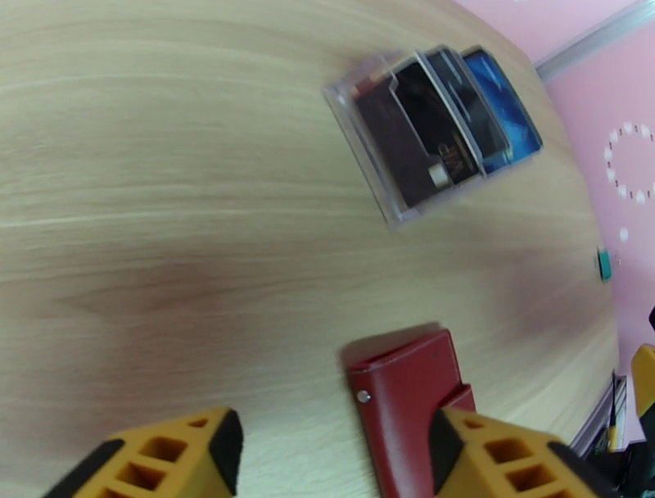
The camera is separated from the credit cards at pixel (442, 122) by 19.0 cm.
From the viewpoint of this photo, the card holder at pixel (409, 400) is 17.1 cm away.
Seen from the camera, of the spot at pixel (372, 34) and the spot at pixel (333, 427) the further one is the spot at pixel (372, 34).
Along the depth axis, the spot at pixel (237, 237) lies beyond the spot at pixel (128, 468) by 11.1 cm.
